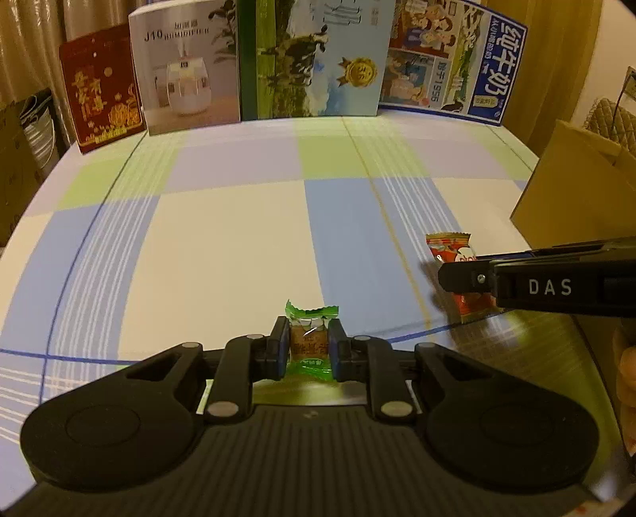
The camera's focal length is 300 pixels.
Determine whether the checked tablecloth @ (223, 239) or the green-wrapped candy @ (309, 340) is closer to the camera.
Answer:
the green-wrapped candy
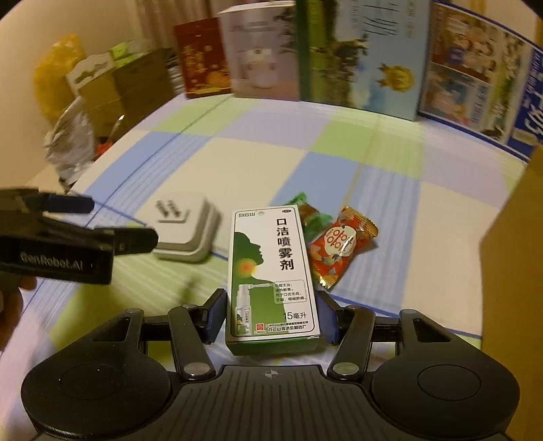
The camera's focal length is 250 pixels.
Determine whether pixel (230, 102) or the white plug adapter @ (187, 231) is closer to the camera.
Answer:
the white plug adapter @ (187, 231)
